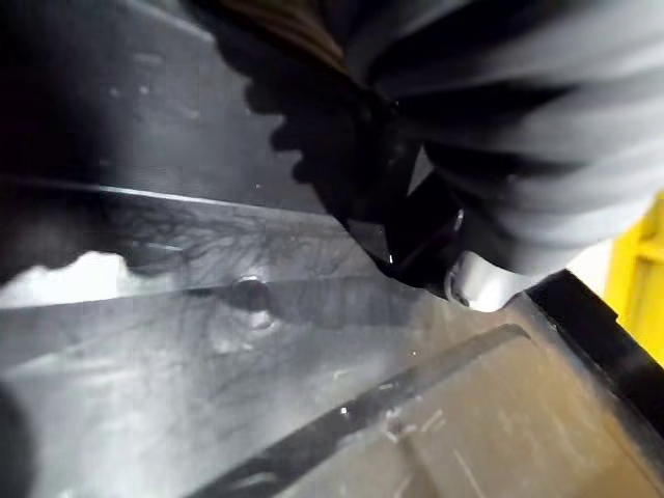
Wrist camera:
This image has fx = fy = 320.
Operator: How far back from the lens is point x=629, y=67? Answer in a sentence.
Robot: Point x=629, y=67 appears at a camera distance of 9.9 centimetres.
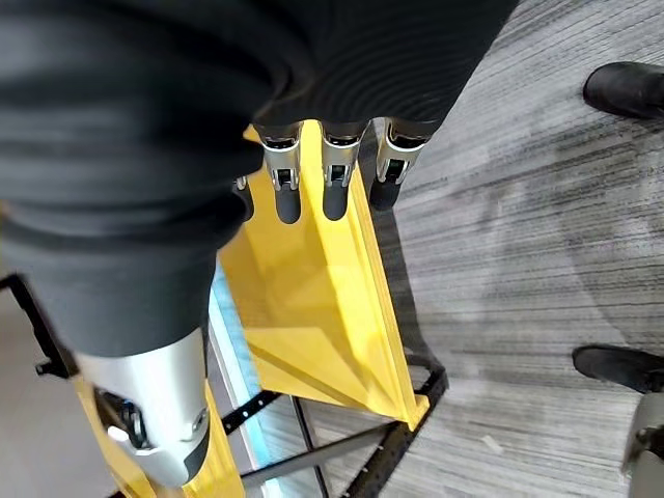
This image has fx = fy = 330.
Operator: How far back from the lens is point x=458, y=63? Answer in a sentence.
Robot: Point x=458, y=63 appears at a camera distance of 7.2 centimetres.
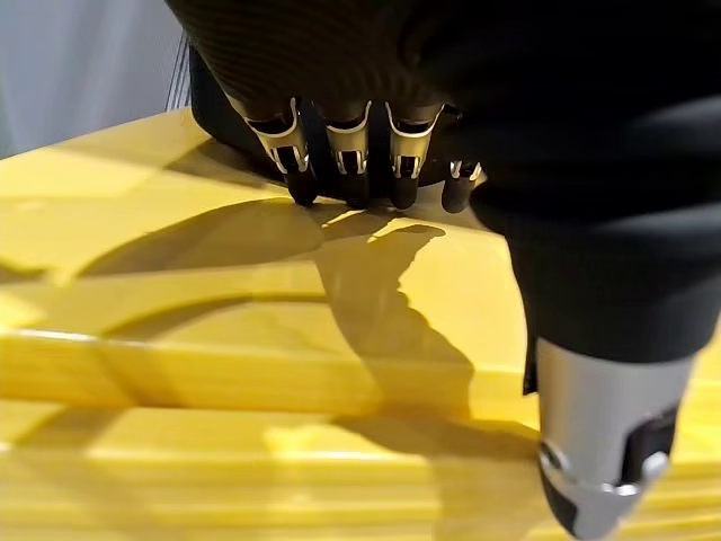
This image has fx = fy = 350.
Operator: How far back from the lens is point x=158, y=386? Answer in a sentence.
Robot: Point x=158, y=386 appears at a camera distance of 8.0 centimetres.
